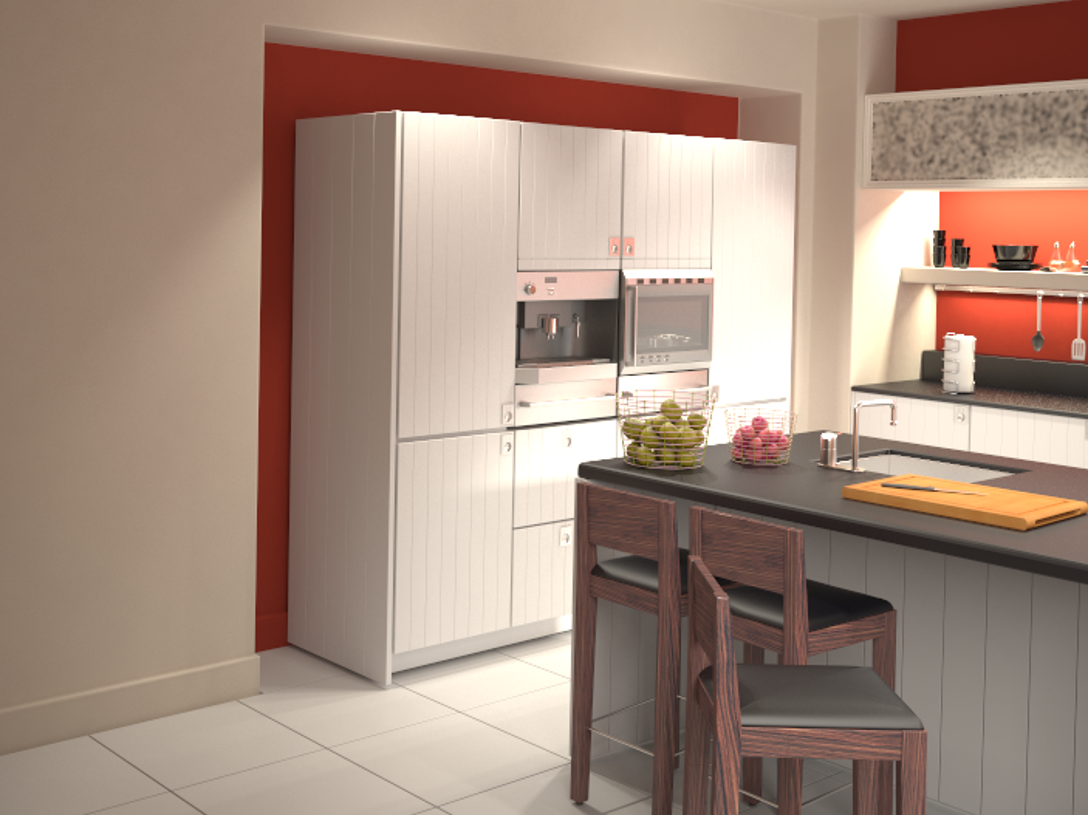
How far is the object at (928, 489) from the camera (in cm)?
408.3
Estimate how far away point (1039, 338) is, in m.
7.27
